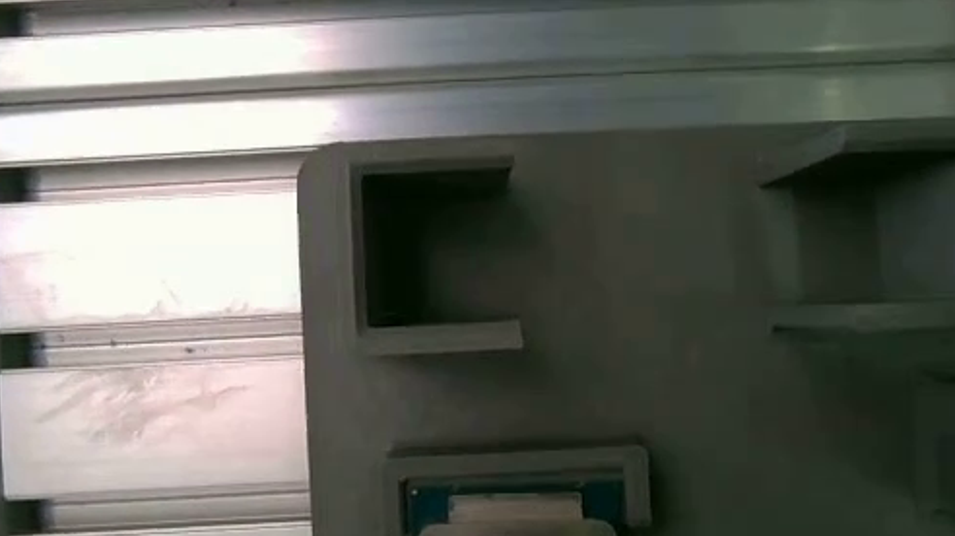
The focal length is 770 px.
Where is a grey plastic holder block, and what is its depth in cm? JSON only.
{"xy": [891, 218], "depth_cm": 17.3}
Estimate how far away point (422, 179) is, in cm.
15.1
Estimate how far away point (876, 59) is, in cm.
18.7
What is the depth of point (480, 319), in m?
0.178
